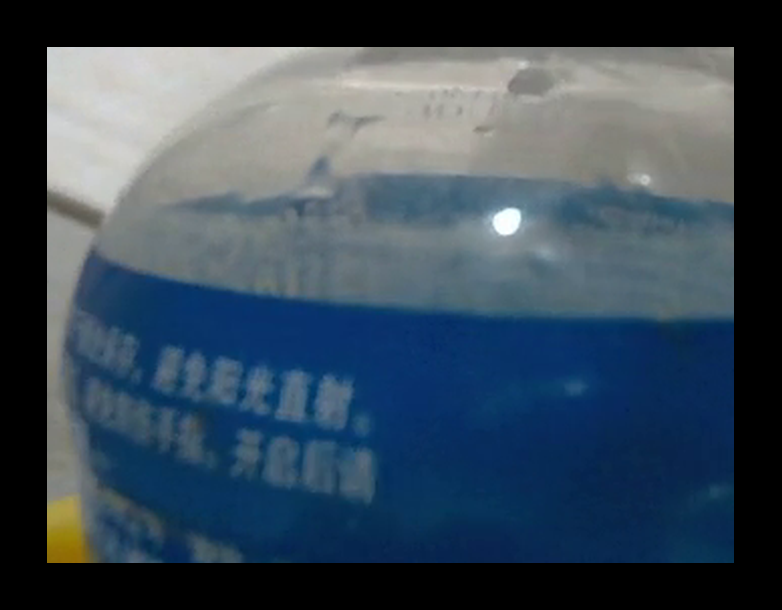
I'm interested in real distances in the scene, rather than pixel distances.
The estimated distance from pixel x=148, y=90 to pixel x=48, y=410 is 22 cm.
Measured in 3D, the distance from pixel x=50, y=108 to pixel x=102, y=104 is 4 cm.
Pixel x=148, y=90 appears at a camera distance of 56 cm.
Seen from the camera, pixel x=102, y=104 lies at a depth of 58 cm.
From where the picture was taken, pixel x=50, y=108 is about 59 cm away.
